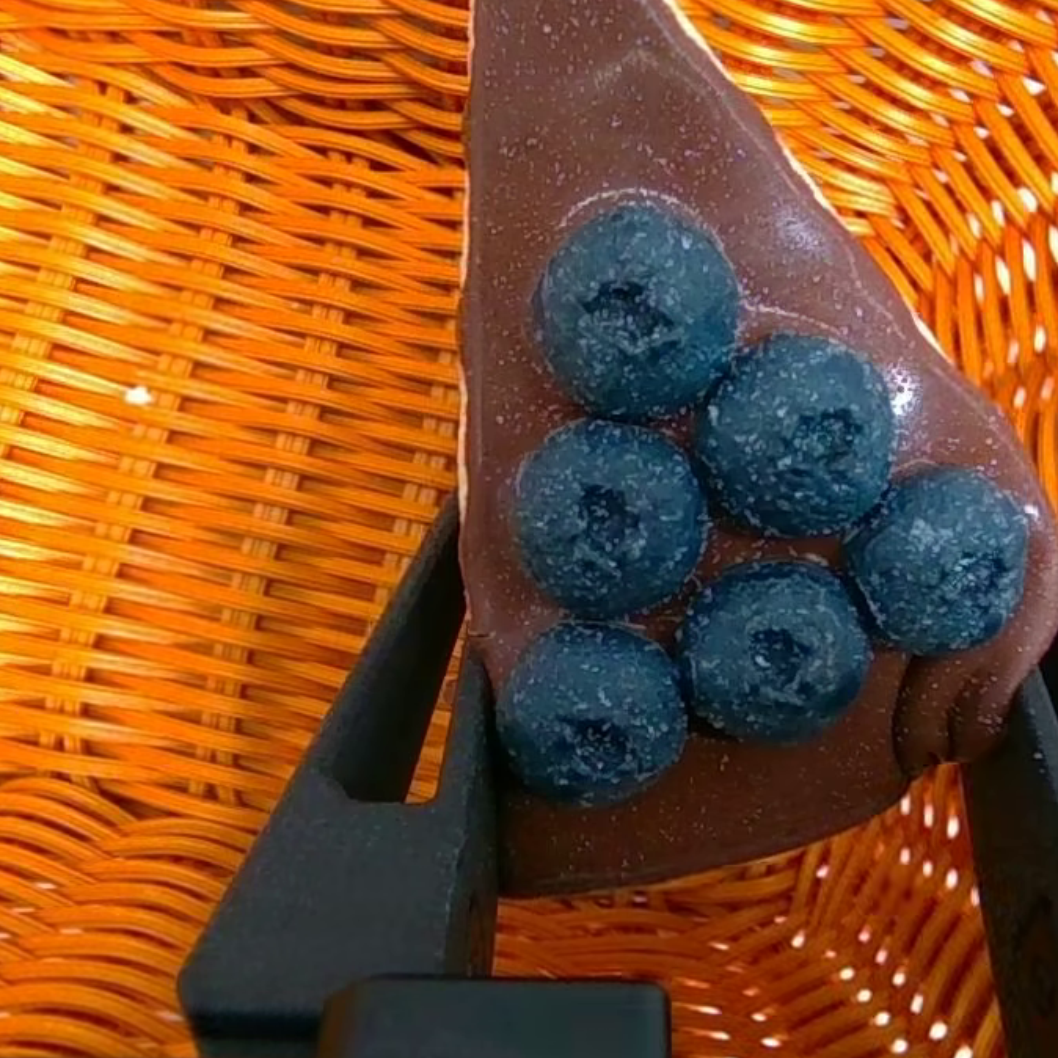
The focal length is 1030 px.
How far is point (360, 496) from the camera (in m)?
0.175
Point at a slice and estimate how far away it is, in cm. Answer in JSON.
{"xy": [603, 284], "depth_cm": 8.1}
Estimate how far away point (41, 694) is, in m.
0.161
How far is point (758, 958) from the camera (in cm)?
16.0
